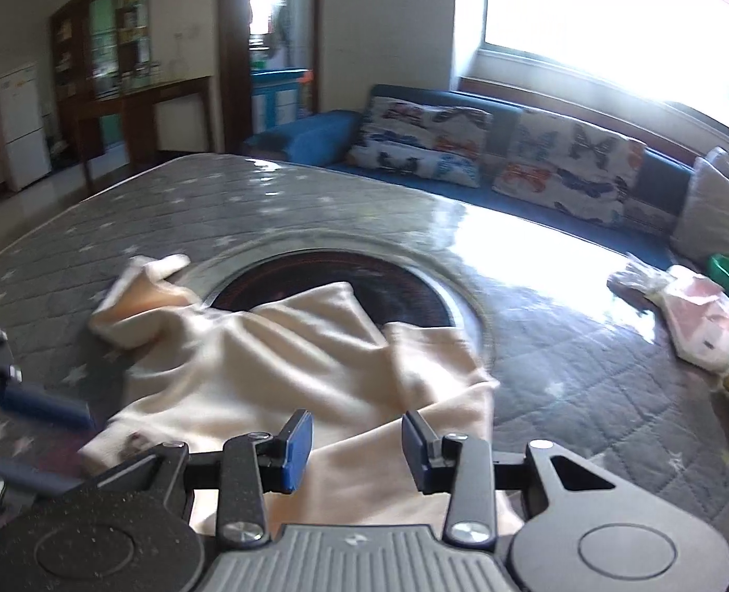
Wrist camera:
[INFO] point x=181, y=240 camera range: 44.8 centimeters.
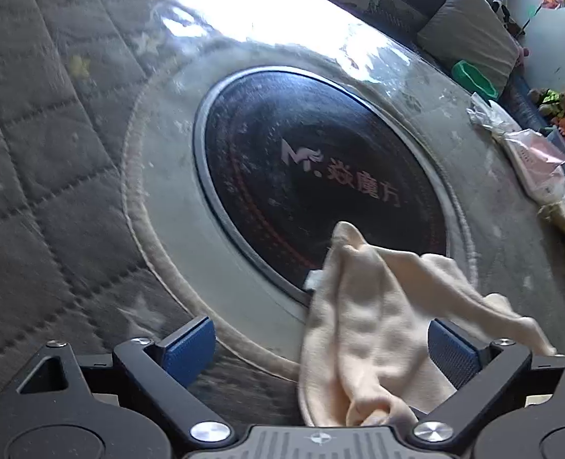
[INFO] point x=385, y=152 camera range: 34.1 centimeters.
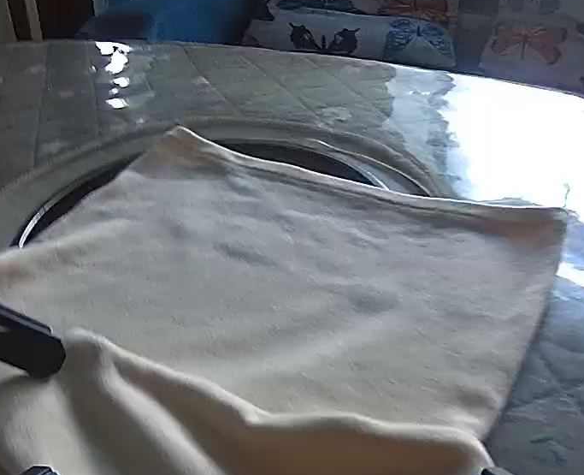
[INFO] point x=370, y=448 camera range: 20.0 centimeters.
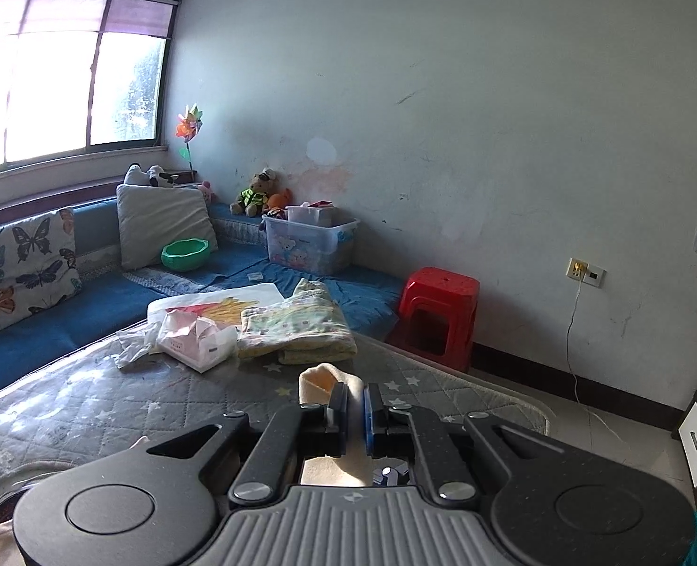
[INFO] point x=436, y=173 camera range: 154.8 centimeters.
